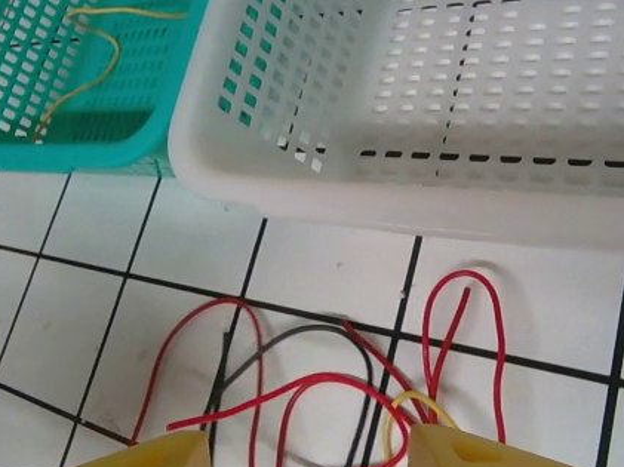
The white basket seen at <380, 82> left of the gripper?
No.
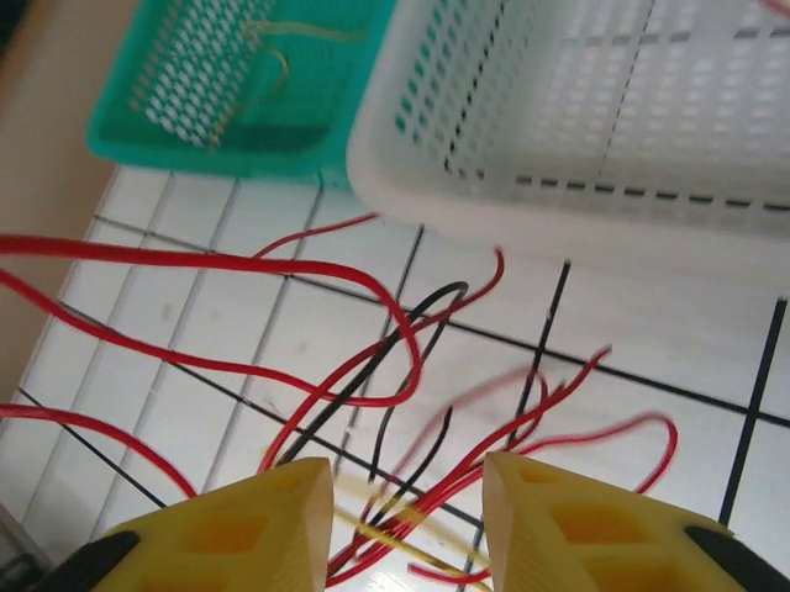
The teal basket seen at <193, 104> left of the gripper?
Yes.
